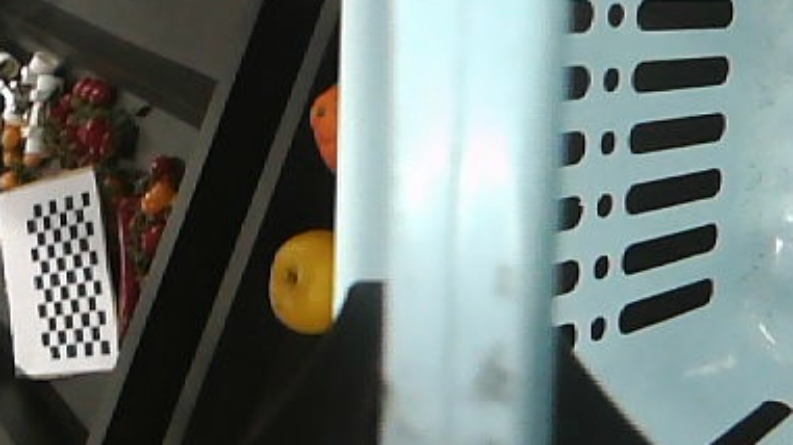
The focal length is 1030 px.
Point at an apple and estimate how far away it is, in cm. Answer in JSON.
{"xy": [302, 265], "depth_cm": 80.7}
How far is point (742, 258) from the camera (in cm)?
30.8
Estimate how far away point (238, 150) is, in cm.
93.8
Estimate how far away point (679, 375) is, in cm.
29.1
